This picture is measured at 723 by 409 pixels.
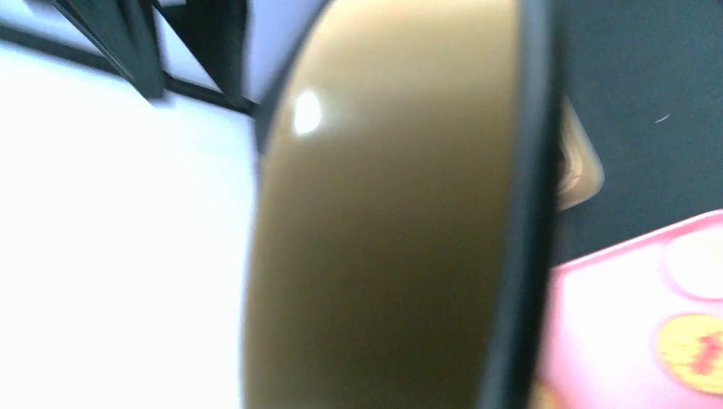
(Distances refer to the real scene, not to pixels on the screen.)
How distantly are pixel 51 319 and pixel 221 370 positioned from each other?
0.829 feet

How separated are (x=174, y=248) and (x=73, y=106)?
0.33 meters

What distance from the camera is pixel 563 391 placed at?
0.989ft

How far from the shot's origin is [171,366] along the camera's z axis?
1.893ft

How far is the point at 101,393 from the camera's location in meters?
0.51

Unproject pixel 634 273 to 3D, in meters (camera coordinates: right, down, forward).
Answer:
(0.202, 0.049, 0.274)

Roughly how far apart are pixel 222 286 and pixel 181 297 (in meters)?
0.07

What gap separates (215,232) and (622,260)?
66.8cm

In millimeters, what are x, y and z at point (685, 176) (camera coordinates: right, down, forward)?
(228, -22, 260)

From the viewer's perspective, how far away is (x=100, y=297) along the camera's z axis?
56.3 centimetres

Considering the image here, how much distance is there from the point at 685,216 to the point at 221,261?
2.234 ft

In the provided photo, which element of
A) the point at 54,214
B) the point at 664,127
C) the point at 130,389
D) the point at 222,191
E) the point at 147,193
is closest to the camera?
the point at 664,127

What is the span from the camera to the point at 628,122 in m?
0.29

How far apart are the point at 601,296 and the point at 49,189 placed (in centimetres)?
76.4

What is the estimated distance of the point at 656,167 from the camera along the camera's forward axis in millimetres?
274

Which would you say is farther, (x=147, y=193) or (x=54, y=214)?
(x=147, y=193)

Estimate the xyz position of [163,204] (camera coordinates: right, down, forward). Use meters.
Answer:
(-0.379, -0.006, 0.695)

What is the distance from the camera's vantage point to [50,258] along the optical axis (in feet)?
1.80

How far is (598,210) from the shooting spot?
30.2 cm

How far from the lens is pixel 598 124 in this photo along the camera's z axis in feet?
1.01

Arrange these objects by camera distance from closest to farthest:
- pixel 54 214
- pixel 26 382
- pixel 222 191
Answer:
pixel 26 382 < pixel 54 214 < pixel 222 191

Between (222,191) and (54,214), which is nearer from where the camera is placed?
(54,214)

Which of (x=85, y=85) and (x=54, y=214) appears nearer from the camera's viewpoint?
(x=54, y=214)
